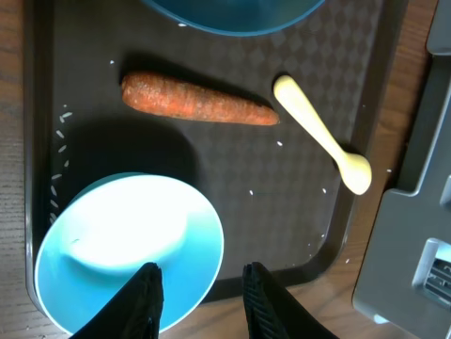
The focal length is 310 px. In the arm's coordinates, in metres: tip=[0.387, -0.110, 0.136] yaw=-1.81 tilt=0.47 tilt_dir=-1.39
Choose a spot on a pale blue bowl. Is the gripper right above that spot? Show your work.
Pale blue bowl: pixel (77, 285)
Spot straight below the gripper: (120, 175)
Error right in the image ≈ -0.033 m
Error up in the image ≈ -0.080 m
Image right, in the arm's axes = (cos(yaw), sin(yaw)) = (cos(-1.81), sin(-1.81)) = (-0.237, -0.972)
Image up, in the arm's axes = (-sin(yaw), cos(yaw)) = (0.972, -0.237)
Move = error right × image right + error up × image up = -0.033 × (-0.237, -0.972) + (-0.080) × (0.972, -0.237) = (-0.070, 0.051) m
Target = tip + move = (0.387, -0.110) + (-0.070, 0.051) = (0.317, -0.059) m
Distance to move = √((-0.070)² + 0.051²) = 0.087 m
Lined up (within 0.02 m)? 0.087 ≥ 0.02, so no
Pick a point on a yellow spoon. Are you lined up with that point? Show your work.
Yellow spoon: pixel (352, 163)
Spot straight below the gripper: (120, 175)
Error right in the image ≈ 0.219 m
Error up in the image ≈ -0.011 m, after correcting for the viewing angle (in raw pixels, the point is above the landing spot)
Image right, in the arm's axes = (cos(yaw), sin(yaw)) = (cos(-1.81), sin(-1.81)) = (-0.237, -0.972)
Image up, in the arm's axes = (-sin(yaw), cos(yaw)) = (0.972, -0.237)
Move = error right × image right + error up × image up = 0.219 × (-0.237, -0.972) + (-0.011) × (0.972, -0.237) = (-0.063, -0.210) m
Target = tip + move = (0.387, -0.110) + (-0.063, -0.210) = (0.324, -0.320) m
Distance to move = √((-0.063)² + (-0.210)²) = 0.219 m
Lined up (within 0.02 m)? 0.219 ≥ 0.02, so no
